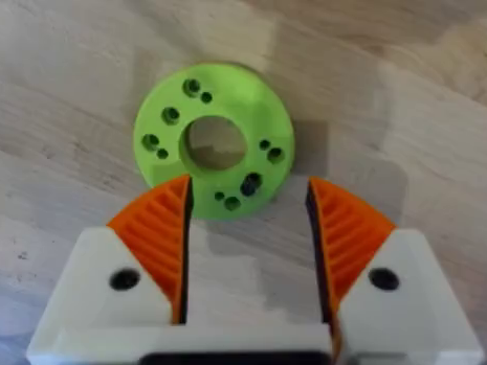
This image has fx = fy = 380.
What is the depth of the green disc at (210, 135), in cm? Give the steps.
Actual size ≈ 8.6 cm
Edge pixels: (150, 93), (281, 184)
Apparent size = √((281 - 150)² + (184 - 93)²) = 160 px
Distance = focal length · actual size / apparent size = 380 · 8.6 / 160 = 20.4 cm
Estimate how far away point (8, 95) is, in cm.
22.4
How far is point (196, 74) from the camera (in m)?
0.196
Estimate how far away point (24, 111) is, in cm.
22.7
